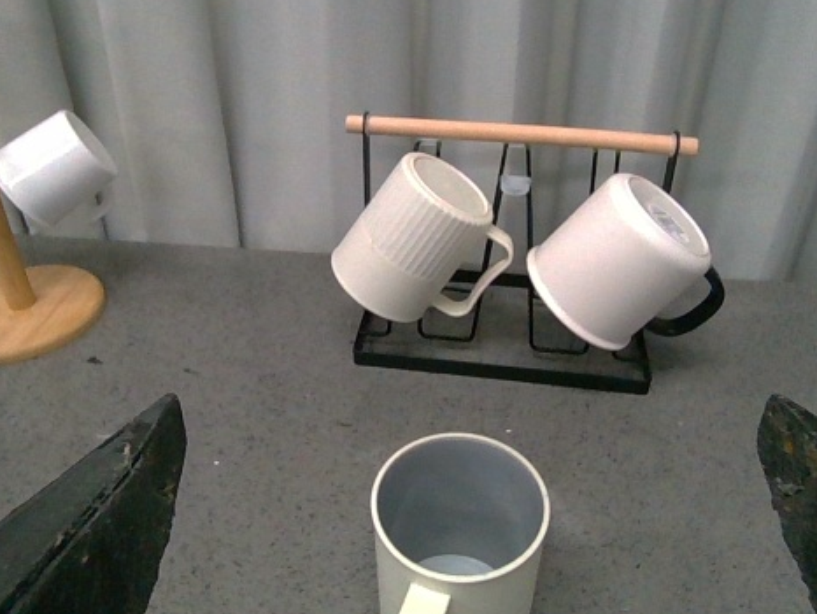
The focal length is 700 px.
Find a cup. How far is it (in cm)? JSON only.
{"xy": [460, 546], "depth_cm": 39.7}
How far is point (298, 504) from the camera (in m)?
0.431
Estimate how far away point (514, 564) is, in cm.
29.6
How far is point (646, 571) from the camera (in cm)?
39.3
